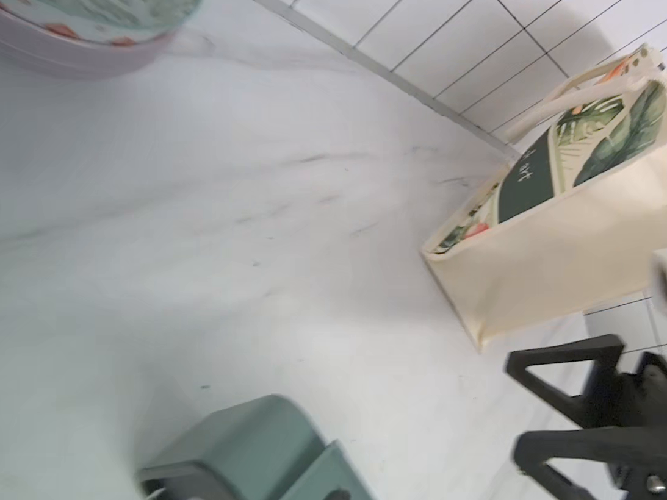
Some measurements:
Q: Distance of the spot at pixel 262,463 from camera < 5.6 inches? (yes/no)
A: no
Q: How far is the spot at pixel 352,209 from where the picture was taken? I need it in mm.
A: 396 millimeters from the camera.
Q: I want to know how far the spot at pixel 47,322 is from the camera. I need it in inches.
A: Looks like 9.8 inches.
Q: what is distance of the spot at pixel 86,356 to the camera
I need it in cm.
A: Around 25.2 centimeters.
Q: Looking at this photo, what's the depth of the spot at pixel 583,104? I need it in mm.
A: Close to 357 millimeters.
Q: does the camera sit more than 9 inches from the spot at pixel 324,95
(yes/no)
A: yes
